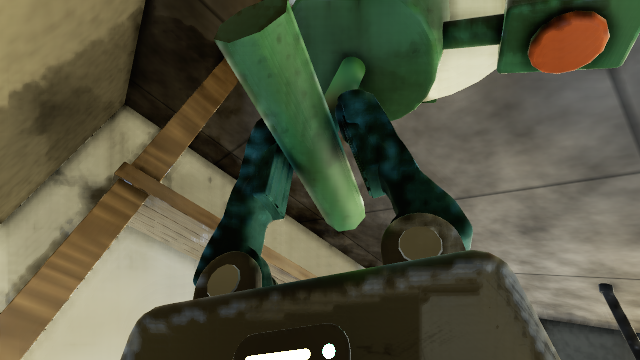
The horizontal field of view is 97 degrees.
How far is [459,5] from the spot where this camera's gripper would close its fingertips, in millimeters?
95

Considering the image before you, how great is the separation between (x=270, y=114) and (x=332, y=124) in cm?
2.6

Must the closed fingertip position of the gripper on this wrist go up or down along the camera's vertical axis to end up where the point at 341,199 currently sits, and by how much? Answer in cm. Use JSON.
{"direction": "down", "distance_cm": 3.1}

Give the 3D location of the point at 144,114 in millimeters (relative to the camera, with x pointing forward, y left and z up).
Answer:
(876, 540, 202)

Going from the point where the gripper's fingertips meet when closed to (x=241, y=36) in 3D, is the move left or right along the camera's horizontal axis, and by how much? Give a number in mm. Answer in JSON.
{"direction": "left", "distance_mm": 17}

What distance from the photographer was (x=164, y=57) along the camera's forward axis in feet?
2.038

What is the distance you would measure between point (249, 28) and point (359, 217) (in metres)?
0.096

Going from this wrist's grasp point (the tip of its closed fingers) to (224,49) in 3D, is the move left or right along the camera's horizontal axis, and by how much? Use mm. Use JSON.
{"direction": "left", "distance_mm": 23}

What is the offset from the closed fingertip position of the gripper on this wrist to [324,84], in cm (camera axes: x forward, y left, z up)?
(3.0, -0.4, 2.8)

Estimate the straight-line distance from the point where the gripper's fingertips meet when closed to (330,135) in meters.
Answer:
0.023

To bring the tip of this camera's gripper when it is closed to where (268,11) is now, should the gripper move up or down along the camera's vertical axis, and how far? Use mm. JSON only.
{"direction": "up", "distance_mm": 20}

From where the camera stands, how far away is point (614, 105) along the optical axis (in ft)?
1.220

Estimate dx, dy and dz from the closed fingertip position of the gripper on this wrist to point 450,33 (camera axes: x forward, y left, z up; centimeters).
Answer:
(0.2, -5.8, 4.0)

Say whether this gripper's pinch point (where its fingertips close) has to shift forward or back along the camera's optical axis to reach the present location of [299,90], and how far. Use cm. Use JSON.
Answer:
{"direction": "back", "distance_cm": 3.9}

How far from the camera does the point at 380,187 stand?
3.67 inches

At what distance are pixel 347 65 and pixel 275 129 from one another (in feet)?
0.186

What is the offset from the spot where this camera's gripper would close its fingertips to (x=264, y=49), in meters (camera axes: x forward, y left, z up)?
(-0.051, 0.012, 0.009)

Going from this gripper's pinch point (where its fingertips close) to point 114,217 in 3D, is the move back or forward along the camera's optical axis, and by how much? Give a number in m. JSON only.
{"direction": "forward", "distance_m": 0.261}

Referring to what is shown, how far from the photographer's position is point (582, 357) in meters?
0.928

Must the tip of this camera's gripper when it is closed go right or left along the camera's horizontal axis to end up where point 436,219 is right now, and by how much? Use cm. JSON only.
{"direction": "right", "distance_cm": 2.9}
